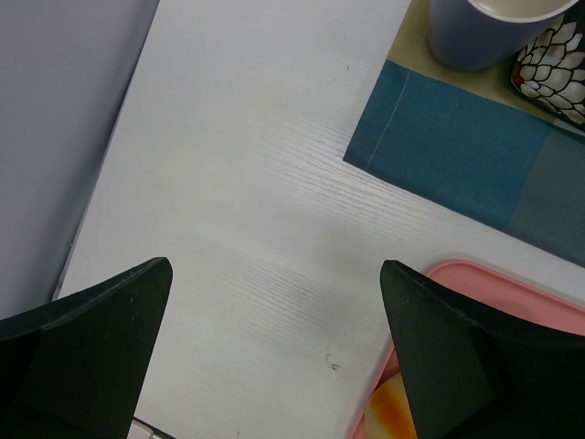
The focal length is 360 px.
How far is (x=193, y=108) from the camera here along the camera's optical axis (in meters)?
0.34

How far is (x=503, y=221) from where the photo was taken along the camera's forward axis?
29.6 centimetres

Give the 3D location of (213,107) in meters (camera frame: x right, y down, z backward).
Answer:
(-0.071, -0.111, -0.337)

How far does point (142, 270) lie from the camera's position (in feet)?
0.41

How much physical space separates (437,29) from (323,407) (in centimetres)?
32.7

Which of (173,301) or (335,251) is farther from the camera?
(173,301)

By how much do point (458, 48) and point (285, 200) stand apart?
179 mm

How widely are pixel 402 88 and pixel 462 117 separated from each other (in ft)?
0.18

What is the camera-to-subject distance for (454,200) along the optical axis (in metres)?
0.30

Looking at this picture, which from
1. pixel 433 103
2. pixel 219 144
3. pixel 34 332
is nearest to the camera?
pixel 34 332

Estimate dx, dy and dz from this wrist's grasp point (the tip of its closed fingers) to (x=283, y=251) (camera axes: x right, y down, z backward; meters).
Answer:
(0.001, 0.007, -0.181)

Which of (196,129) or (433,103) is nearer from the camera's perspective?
(433,103)

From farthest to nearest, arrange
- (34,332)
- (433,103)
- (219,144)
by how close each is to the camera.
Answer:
(219,144) > (433,103) > (34,332)

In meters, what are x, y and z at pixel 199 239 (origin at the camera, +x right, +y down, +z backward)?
(-0.086, 0.013, -0.344)

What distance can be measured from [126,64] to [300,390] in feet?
1.17

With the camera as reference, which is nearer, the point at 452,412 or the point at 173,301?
the point at 452,412

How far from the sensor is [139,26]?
34.4 cm

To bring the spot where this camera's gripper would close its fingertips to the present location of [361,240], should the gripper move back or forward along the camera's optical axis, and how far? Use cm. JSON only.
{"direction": "forward", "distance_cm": 16.8}

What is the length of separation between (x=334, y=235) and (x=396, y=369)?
0.13m

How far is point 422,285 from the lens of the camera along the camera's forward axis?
0.11 metres

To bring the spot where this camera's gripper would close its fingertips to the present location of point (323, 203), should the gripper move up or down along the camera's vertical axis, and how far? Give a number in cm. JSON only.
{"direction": "up", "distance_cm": 3.7}

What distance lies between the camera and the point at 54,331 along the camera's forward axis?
0.251 ft

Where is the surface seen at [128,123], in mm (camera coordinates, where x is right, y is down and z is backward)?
(-159, -102, -352)

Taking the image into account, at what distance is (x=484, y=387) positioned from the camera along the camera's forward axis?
0.07 metres

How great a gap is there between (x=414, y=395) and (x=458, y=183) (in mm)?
233

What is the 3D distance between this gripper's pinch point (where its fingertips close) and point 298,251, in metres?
0.18

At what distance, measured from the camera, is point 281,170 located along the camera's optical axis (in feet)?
1.08
